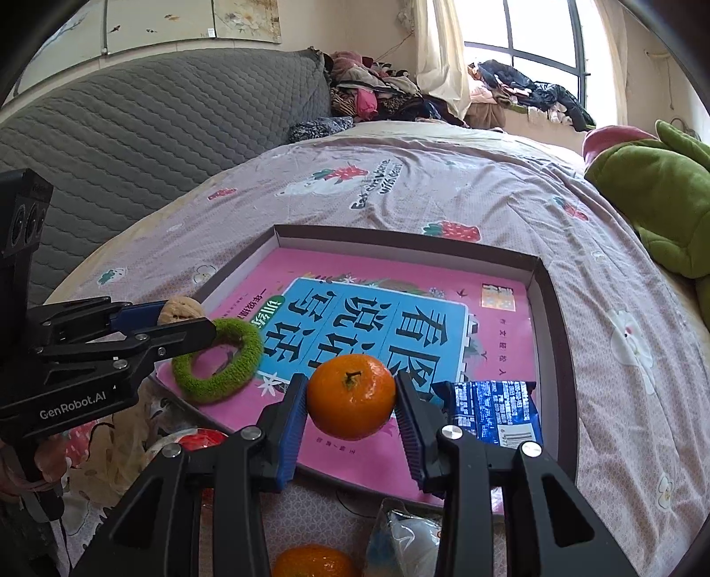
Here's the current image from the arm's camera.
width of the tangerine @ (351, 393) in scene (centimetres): 3.6
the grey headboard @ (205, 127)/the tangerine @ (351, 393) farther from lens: grey headboard
